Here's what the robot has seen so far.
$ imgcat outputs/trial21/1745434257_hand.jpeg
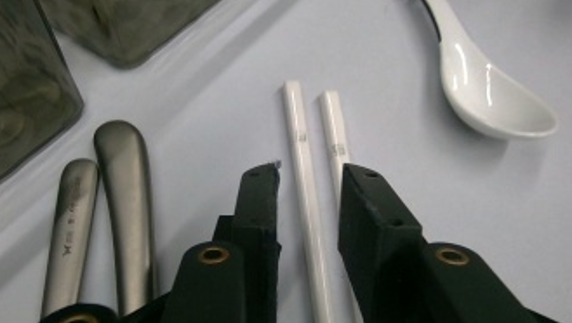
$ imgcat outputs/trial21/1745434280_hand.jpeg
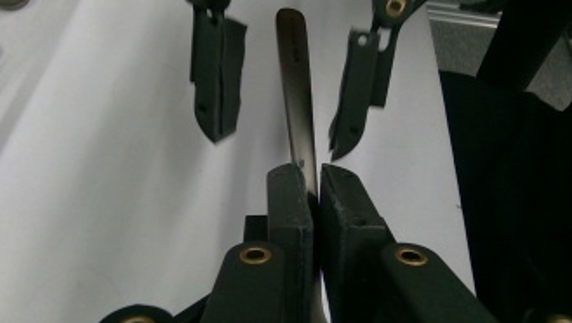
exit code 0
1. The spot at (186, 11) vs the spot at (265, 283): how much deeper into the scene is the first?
~18.2 centimetres
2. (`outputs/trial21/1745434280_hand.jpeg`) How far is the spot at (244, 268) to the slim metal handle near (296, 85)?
~8.1 centimetres
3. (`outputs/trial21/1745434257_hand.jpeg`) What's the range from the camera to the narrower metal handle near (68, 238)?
~12.3 centimetres
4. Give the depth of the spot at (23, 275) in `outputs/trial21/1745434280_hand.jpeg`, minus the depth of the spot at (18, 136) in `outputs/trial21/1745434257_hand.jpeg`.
2.5 centimetres
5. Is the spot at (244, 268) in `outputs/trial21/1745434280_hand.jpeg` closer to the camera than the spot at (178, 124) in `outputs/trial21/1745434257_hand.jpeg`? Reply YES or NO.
YES
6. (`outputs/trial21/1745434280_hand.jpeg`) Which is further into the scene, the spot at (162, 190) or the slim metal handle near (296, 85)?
The spot at (162, 190)
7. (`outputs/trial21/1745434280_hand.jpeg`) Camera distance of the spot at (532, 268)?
~22.2 centimetres
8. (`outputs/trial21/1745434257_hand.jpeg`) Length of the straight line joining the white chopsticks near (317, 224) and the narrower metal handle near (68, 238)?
~8.7 centimetres
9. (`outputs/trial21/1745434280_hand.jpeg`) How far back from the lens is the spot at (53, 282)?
~15.5 centimetres
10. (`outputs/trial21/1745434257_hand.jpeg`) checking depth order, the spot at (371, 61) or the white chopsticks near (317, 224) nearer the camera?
The white chopsticks near (317, 224)
